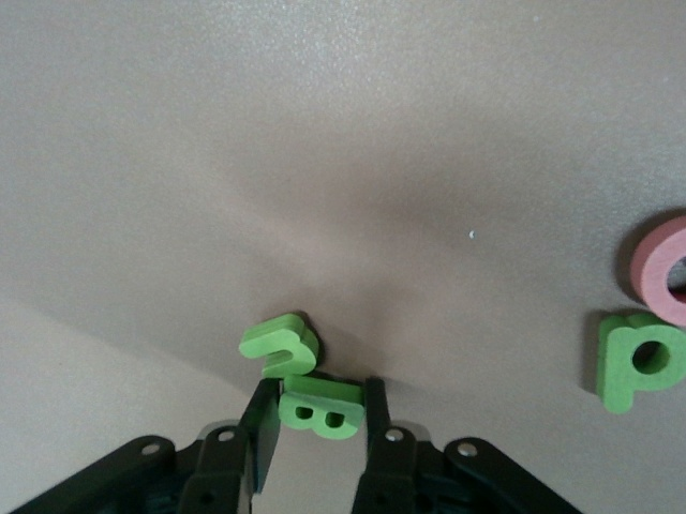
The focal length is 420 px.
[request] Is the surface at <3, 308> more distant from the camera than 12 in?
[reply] no
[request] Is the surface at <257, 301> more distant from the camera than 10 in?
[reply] no
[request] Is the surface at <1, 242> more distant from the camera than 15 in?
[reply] no
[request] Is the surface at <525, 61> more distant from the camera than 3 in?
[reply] yes
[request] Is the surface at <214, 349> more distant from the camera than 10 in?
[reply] no
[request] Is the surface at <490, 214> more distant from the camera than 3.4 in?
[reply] yes
